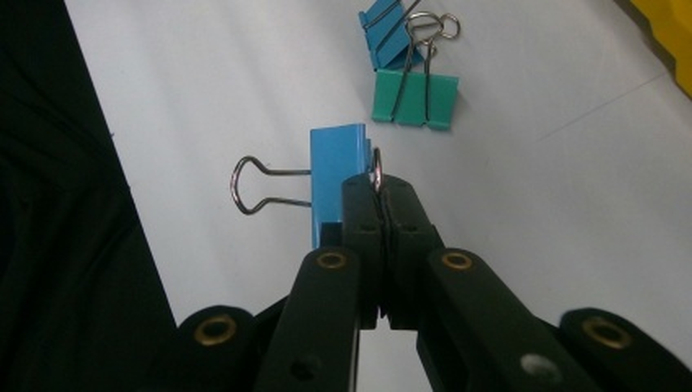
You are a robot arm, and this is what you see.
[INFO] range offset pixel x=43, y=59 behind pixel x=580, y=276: 122 mm
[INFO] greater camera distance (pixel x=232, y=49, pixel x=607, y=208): pixel x=232, y=49
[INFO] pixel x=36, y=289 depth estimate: 239 mm
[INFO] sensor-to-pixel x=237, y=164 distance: 196 mm
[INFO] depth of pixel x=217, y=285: 182 mm
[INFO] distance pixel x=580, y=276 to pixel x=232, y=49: 228 mm
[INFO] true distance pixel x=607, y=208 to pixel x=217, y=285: 200 mm
